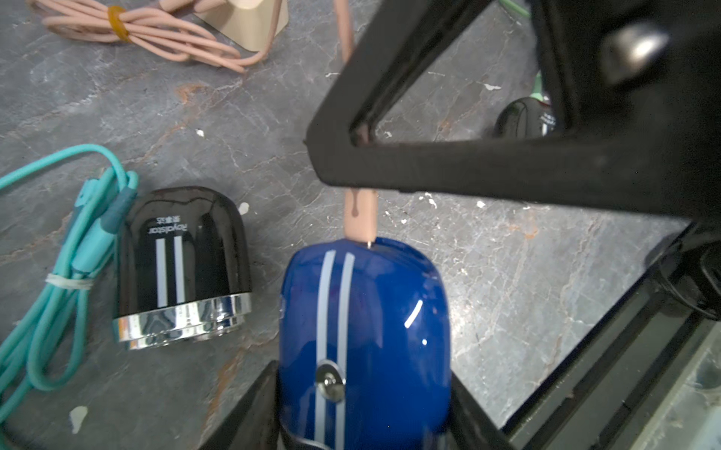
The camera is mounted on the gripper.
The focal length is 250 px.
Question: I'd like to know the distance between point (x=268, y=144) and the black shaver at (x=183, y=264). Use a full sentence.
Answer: Point (x=268, y=144) and the black shaver at (x=183, y=264) sit about 3.5 in from each other.

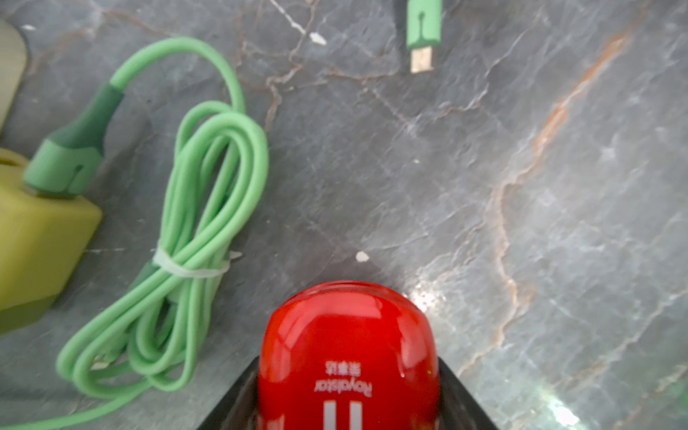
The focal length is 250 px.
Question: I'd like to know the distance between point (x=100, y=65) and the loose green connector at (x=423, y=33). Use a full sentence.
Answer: Point (x=100, y=65) and the loose green connector at (x=423, y=33) sit about 4.6 in from each other.

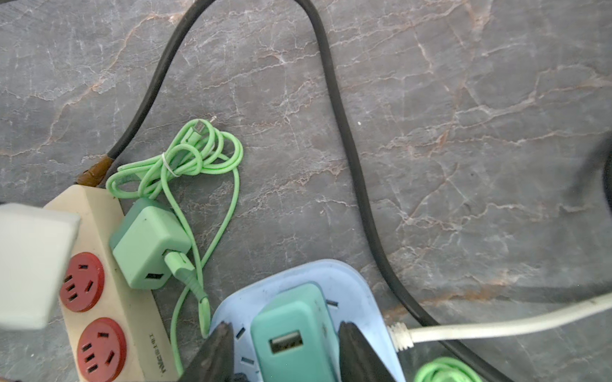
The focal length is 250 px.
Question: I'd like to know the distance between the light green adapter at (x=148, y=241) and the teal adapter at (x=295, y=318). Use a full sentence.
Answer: The light green adapter at (x=148, y=241) and the teal adapter at (x=295, y=318) sit about 4.5 in from each other.

